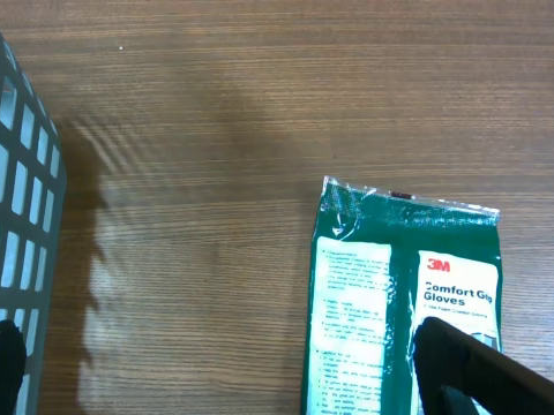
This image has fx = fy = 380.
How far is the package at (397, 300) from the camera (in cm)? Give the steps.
Real size ≈ 13.0 cm
Edge pixels: (309, 294), (500, 307)
Apparent size = √((500 − 309)² + (307 − 294)²) = 191 px
Depth = focal length × real size ÷ apparent size = 380 × 13.0 ÷ 191 = 25.9 cm
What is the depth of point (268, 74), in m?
0.319
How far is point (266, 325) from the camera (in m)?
0.265
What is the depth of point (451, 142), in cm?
30.2
